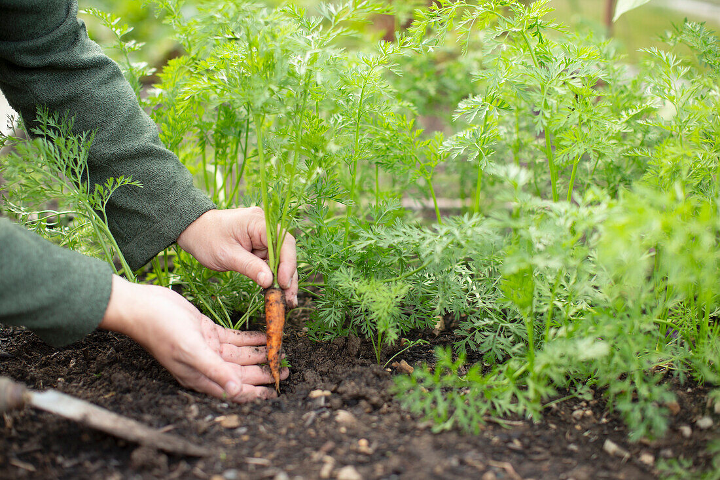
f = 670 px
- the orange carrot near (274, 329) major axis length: 9.4 centimetres.
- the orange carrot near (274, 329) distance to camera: 61.3 centimetres.
